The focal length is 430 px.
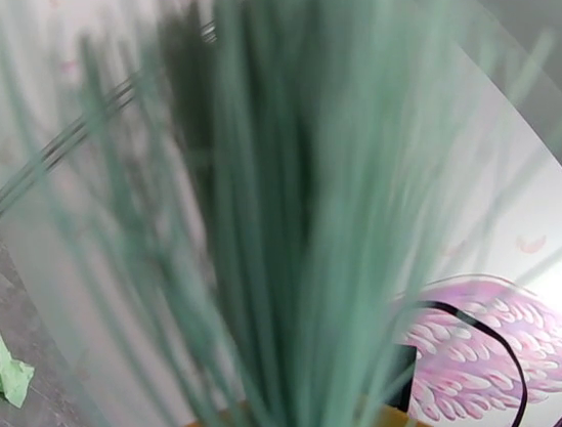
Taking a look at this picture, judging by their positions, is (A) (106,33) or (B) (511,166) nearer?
(A) (106,33)

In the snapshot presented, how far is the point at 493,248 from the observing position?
0.685 meters

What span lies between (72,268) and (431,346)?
62.9 centimetres

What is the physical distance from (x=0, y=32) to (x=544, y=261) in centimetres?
95.2

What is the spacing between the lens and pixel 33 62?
1.750 ft

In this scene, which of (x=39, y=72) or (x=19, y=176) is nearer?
(x=39, y=72)

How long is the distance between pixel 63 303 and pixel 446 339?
2.173 feet

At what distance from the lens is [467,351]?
0.649 metres

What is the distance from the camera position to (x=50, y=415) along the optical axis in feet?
1.475

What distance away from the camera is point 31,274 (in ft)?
2.259

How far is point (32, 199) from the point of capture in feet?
2.363

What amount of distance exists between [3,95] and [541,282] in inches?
37.79

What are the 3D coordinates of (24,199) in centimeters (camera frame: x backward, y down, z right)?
(-72.1, -2.1, -50.2)

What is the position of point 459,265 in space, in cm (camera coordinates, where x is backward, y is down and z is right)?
(-67.8, 9.1, 29.8)

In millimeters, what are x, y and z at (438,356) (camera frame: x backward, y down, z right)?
(-652, 241, 257)

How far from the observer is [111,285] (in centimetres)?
68.6

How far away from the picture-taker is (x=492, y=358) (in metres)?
0.642

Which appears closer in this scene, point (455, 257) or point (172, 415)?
point (172, 415)

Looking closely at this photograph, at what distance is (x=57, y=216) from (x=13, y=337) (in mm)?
277

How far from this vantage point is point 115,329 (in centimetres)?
66.9

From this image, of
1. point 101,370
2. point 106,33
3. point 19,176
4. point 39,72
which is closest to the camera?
point 39,72

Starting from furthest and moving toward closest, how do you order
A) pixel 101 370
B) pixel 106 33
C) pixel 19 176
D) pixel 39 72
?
pixel 19 176 → pixel 101 370 → pixel 106 33 → pixel 39 72

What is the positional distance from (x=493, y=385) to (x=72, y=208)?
2.653ft
